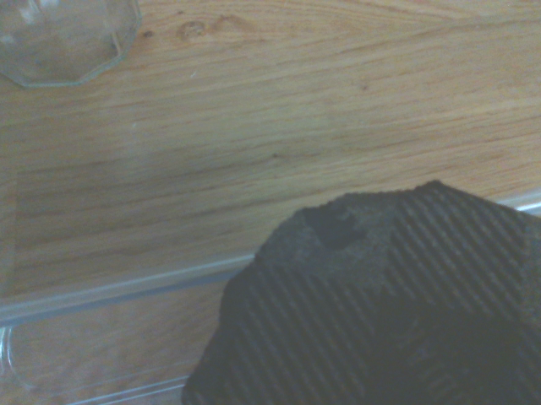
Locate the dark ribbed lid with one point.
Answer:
(381,295)

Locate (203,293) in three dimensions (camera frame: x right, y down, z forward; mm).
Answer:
(-23, 31, 174)

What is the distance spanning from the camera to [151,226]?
0.600 feet

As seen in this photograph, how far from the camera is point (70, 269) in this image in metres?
0.18

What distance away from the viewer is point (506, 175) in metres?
0.20

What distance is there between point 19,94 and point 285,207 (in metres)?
0.11

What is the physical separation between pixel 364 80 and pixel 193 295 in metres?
0.11

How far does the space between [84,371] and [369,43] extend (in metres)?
0.17

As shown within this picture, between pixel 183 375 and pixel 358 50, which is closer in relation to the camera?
pixel 183 375

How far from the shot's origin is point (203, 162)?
0.19 m

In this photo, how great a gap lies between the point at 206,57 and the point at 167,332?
0.11 metres

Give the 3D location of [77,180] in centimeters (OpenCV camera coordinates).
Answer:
(-7.0, -0.9, 18.9)

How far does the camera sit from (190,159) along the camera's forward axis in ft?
0.64

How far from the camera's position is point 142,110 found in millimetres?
201

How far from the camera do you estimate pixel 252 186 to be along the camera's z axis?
0.626 feet

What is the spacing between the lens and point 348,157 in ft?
0.65
